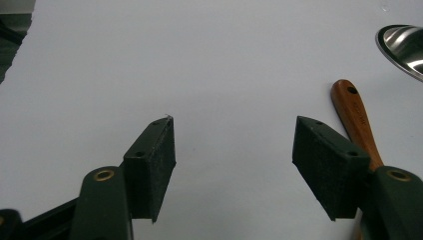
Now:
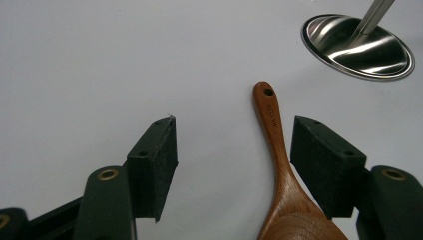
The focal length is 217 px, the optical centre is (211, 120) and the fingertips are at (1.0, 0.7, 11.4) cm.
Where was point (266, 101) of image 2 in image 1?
[351, 98]
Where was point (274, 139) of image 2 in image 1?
[364, 136]
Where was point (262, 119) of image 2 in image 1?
[348, 116]
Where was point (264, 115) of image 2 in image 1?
[351, 112]
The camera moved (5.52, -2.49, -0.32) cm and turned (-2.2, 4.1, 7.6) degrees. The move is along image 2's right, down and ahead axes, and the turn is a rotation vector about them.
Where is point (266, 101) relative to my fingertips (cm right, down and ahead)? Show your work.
Match in image 1: (351, 98)
Lens distortion: small
Without the rotation = (351, 98) rotated by (2.2, -4.1, -7.6) degrees = (326, 74)
Shift in x = 326 - 266 = 60 px
Pixels from centre = 326 - 211 = 115 px
Depth = (focal length · move right - pixels from centre · move ahead) / shift = (217 · 5.52 - 115 · (-0.32)) / 60 = (1197.84 - (-36.8)) / 60 = 1234.64 / 60 = 20.6 cm
Right of the camera = (x - centre x) · depth / focal length = (266 - 211) · 20.6 / 217 = 5.2 cm
Down from the camera = (y - centre y) · depth / focal length = (101 - 120) · 20.6 / 217 = -1.8 cm
Offset = (right, down, depth) - fingertips = (5.2, -1.8, 20.6) - (1.0, 0.7, 11.4) = (4.2, -2.5, 9.2) cm
Between the fingers? no
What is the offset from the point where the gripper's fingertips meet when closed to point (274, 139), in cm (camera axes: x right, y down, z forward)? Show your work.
Match in image 1: (364, 136)
Lens distortion: small
Without the rotation = (364, 136) rotated by (2.2, -4.1, -7.6) degrees = (342, 109)
Shift in x = 342 - 274 = 68 px
Pixels from centre = 342 - 211 = 131 px
Depth = (focal length · move right - pixels from centre · move ahead) / shift = (217 · 5.52 - 131 · (-0.32)) / 68 = (1197.84 - (-41.92)) / 68 = 1239.76 / 68 = 18.2 cm
Right of the camera = (x - centre x) · depth / focal length = (274 - 211) · 18.2 / 217 = 5.3 cm
Down from the camera = (y - centre y) · depth / focal length = (139 - 120) · 18.2 / 217 = 1.6 cm
Offset = (right, down, depth) - fingertips = (5.3, 1.6, 18.2) - (1.0, 0.7, 11.4) = (4.3, 0.9, 6.8) cm
Between the fingers? no
